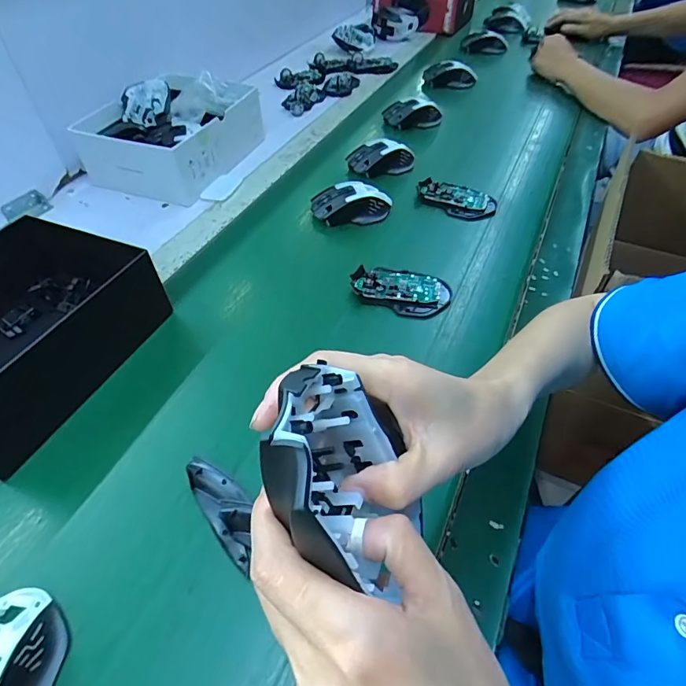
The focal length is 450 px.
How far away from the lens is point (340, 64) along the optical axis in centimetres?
103.8

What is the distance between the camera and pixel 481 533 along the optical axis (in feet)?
1.145

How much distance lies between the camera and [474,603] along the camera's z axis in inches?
12.51

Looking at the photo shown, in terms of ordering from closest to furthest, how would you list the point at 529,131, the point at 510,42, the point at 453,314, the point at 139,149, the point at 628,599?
the point at 628,599 < the point at 453,314 < the point at 139,149 < the point at 529,131 < the point at 510,42

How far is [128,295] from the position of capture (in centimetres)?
46.8

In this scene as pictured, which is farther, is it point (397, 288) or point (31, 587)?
point (397, 288)

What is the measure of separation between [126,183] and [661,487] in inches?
29.38

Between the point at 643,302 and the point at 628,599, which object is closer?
the point at 628,599

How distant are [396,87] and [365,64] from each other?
16.4cm

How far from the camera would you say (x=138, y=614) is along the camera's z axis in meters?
0.315

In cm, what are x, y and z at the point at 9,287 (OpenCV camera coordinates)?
(-37.6, -6.3, 50.2)

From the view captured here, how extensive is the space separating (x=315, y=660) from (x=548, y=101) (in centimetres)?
99.2

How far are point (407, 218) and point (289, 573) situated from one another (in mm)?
559

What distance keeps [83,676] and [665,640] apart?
0.338 metres

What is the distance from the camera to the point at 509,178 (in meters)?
0.692

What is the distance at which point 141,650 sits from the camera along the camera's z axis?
0.300 metres

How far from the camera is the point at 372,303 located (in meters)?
0.516

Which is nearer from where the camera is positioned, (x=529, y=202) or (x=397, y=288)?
(x=397, y=288)

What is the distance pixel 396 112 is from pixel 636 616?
830 mm

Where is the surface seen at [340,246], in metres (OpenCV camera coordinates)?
(-0.004, -0.133, 0.616)

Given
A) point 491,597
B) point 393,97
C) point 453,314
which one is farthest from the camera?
point 393,97

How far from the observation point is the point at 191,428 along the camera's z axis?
0.475m

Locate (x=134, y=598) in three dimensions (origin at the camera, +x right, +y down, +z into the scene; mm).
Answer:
(-150, 184, 321)
